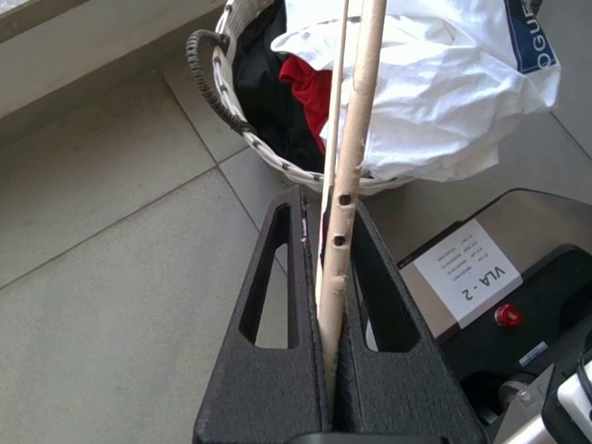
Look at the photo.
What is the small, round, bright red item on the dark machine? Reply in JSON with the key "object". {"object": "button"}
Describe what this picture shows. A black gripper holds long wooden sticks above a tiled floor, with a basket of laundry ahead and a machine labelled VLA - 2 on the right.
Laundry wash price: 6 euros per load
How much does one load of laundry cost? 6 euros
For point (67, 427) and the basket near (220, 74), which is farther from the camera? I think point (67, 427).
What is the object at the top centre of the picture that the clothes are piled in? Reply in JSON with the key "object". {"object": "basket"}
